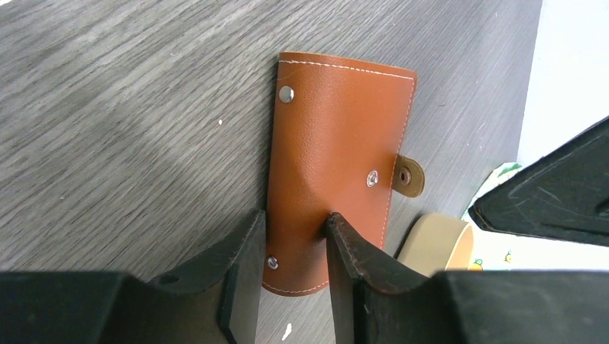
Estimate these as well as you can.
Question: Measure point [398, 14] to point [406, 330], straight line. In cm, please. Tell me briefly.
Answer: Approximately 20 centimeters.

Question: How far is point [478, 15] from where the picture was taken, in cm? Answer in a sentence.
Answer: I'd say 31 centimeters.

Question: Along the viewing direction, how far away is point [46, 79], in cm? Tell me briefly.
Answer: Roughly 8 centimeters from the viewpoint.

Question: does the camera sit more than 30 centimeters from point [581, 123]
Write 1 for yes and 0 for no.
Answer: 1

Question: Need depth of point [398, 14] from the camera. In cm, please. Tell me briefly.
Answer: Close to 20 centimeters.

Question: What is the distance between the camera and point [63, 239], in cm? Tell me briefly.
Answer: Somewhere near 9 centimeters.

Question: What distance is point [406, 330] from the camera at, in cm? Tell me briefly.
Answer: 4 centimeters or so.

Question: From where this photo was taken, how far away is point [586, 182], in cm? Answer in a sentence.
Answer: It's 11 centimeters away.

